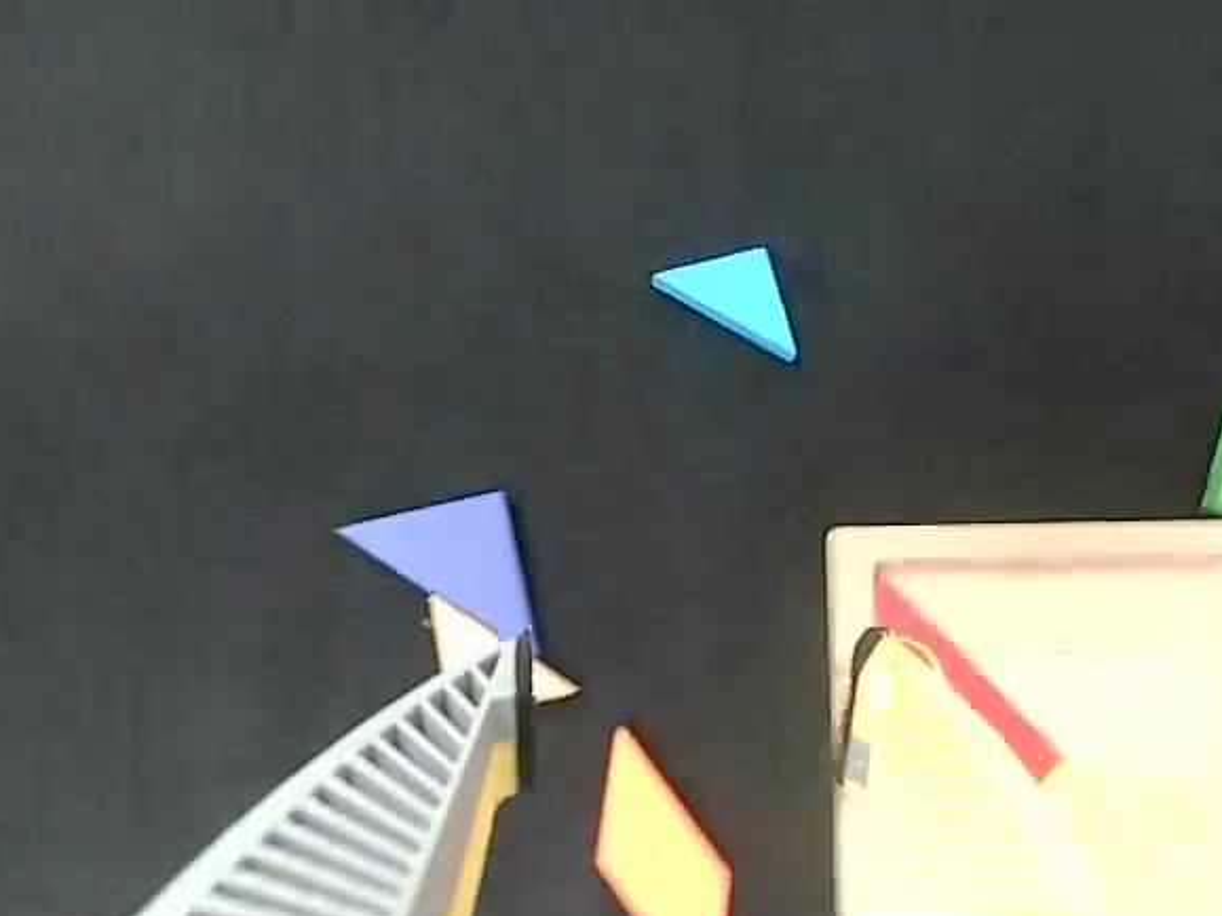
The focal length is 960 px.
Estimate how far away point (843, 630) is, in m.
0.27
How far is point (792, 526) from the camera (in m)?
0.27
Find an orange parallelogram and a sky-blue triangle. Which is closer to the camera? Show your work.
Orange parallelogram: at (663, 862), depth ≈ 25.4 cm
Sky-blue triangle: at (731, 302), depth ≈ 28.1 cm
Compare the depths: 25.4 < 28.1
Closer to the camera: orange parallelogram
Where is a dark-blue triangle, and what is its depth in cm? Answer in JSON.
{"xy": [454, 554], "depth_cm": 26.5}
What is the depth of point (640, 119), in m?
0.29
